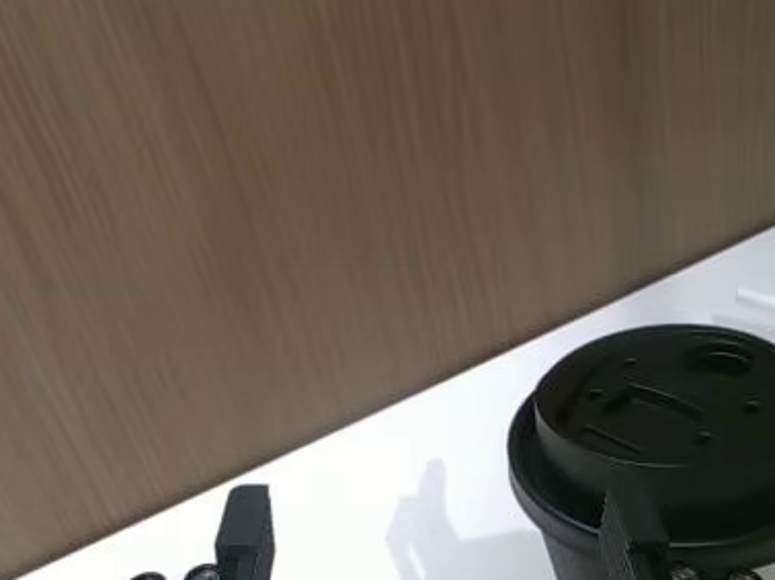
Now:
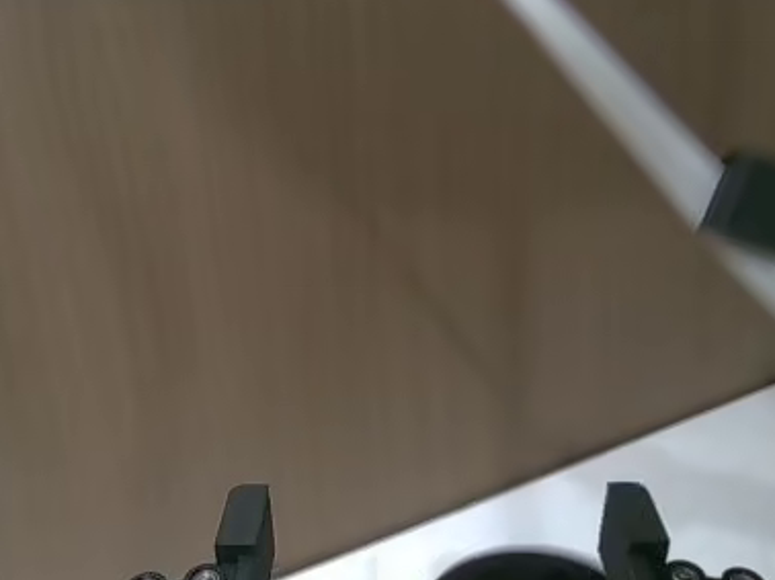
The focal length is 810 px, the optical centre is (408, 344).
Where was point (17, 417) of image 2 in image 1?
[56, 328]
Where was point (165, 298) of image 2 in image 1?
[193, 189]
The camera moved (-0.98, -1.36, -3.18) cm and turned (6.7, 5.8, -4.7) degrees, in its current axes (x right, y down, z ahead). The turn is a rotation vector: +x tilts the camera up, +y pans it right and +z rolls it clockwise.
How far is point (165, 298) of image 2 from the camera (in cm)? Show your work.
In image 1: (193, 189)
Lens distortion: small
Without the rotation = (193, 189) rotated by (-6.7, -5.8, 4.7) degrees = (117, 261)
Disparity in x = 117 - 165 = -48 px
Pixels from centre = 117 - 408 = -291 px
Depth = (focal length × move right - pixels from centre × move ahead) / disparity = (810 × (-0.98) - (-291) × (-3.18)) / (-48) = (-793.8 - 925.38) / (-48) = -1719.18 / (-48) = 35.8 cm
